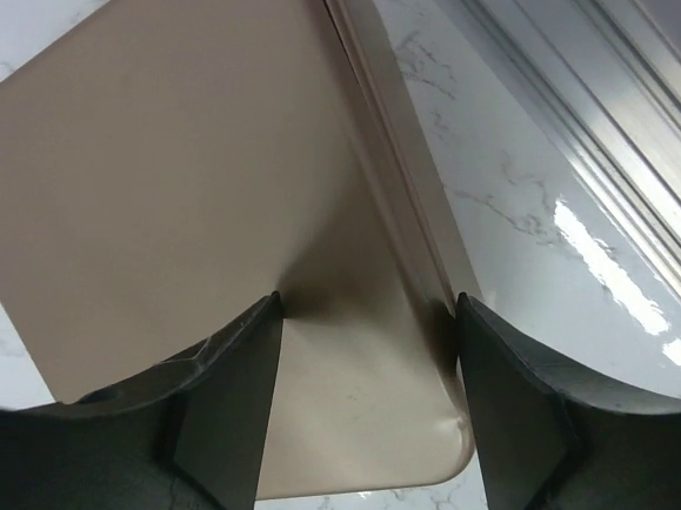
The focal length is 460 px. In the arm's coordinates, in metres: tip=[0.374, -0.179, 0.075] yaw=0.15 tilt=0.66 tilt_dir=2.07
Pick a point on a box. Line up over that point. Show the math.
Box: pixel (177, 138)
Spot straight below the gripper: (368, 308)
Gap right in the image ≈ -0.058 m
Gap up in the image ≈ 0.054 m
Image right, in the arm's axes = (cos(yaw), sin(yaw)) = (cos(0.15), sin(0.15)) = (0.989, 0.149)
Image up, in the arm's axes = (-sin(yaw), cos(yaw)) = (-0.149, 0.989)
Move = gap right × image right + gap up × image up = -0.058 × (0.989, 0.149) + 0.054 × (-0.149, 0.989) = (-0.065, 0.045) m
Target = tip + move = (0.374, -0.179) + (-0.065, 0.045) = (0.309, -0.134) m
Length of the move = √((-0.065)² + 0.045²) = 0.079 m
Lined up before the move (within 0.02 m)? 0.079 ≥ 0.02, so no
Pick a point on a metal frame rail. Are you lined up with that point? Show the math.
Metal frame rail: pixel (588, 138)
Spot straight below the gripper: (368, 308)
Gap right in the image ≈ 0.073 m
Gap up in the image ≈ 0.053 m
Image right, in the arm's axes = (cos(yaw), sin(yaw)) = (cos(0.15), sin(0.15)) = (0.989, 0.149)
Image up, in the arm's axes = (-sin(yaw), cos(yaw)) = (-0.149, 0.989)
Move = gap right × image right + gap up × image up = 0.073 × (0.989, 0.149) + 0.053 × (-0.149, 0.989) = (0.064, 0.063) m
Target = tip + move = (0.374, -0.179) + (0.064, 0.063) = (0.438, -0.116) m
Length of the move = √(0.064² + 0.063²) = 0.090 m
Lined up (within 0.02 m)? 0.090 ≥ 0.02, so no
